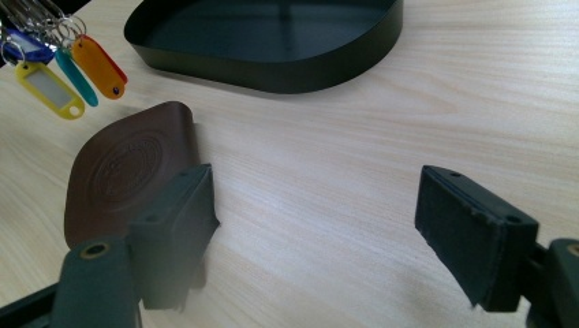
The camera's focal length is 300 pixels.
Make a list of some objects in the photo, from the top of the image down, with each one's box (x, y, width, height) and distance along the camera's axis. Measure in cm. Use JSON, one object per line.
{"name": "black tray", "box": [124, 0, 279, 93], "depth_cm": 26.0}
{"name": "plastic key tag", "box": [4, 29, 51, 35], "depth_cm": 20.8}
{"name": "plastic key tag", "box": [71, 36, 55, 64], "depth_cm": 21.7}
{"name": "plastic key tag", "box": [55, 48, 43, 59], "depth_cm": 21.6}
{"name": "plastic key tag", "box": [15, 62, 70, 58], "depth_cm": 21.5}
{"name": "brown leather wallet", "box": [64, 101, 135, 148], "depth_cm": 18.6}

